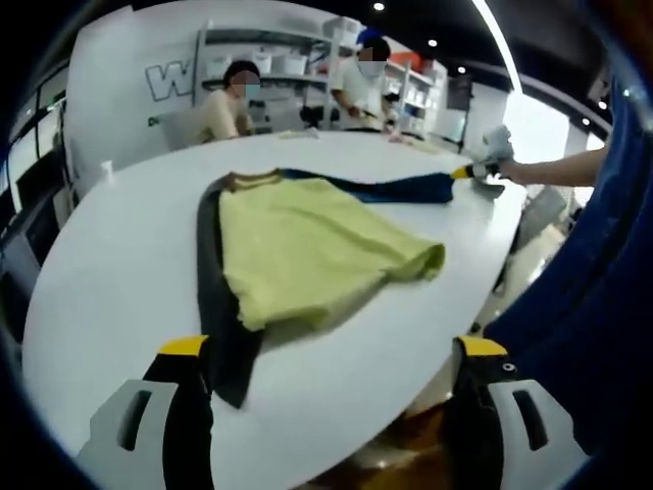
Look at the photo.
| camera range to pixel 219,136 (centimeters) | 100.2 |
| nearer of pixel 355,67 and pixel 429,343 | pixel 429,343 |
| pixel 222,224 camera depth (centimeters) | 29.8 |
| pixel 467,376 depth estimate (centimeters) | 6.6 |
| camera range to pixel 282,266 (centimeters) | 26.4 |
